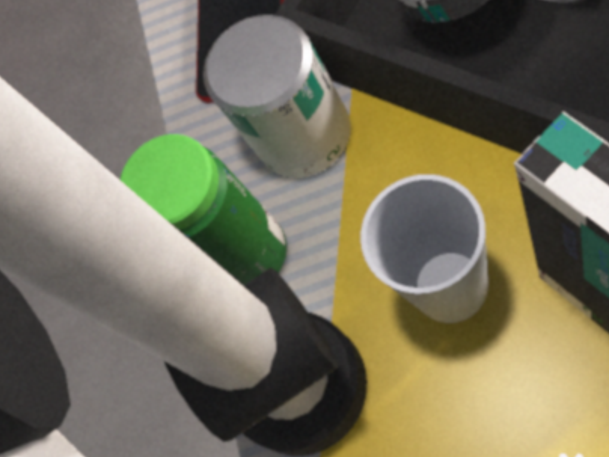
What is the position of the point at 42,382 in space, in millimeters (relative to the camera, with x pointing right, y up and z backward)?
(-74, -44, -272)

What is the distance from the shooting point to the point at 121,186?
0.367 meters

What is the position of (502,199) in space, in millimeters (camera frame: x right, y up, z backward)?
(137, 20, -638)

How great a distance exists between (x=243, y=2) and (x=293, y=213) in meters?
0.189

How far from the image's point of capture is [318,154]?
660mm

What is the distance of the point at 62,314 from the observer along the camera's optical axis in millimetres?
1500

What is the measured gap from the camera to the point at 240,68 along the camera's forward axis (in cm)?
60.5

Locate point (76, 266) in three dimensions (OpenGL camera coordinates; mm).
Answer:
(-83, -14, -348)

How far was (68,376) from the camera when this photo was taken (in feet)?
4.785

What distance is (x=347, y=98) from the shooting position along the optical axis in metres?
0.703

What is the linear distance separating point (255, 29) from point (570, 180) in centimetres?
26.3

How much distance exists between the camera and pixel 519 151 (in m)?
0.642

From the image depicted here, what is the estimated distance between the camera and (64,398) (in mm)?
278

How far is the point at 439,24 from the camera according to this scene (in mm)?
699
